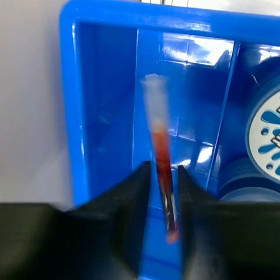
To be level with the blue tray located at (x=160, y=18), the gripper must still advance 0.028 metres.
